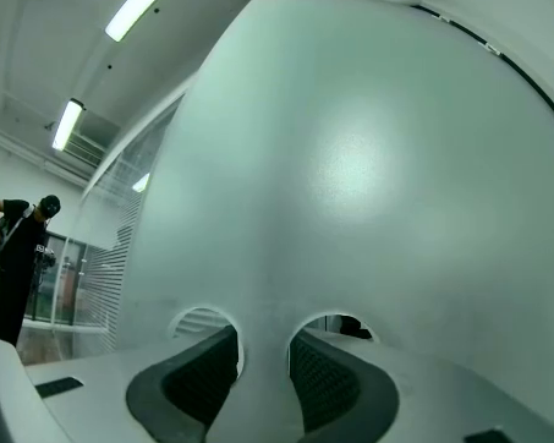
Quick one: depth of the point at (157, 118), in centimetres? around 122.0 centimetres
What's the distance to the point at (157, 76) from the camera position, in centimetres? around 193.3 centimetres
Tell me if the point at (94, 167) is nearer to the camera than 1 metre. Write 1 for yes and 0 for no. 0
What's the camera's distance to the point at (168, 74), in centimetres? around 194.4 centimetres
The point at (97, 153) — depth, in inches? around 93.9 inches
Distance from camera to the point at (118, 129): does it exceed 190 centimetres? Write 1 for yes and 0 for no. 1
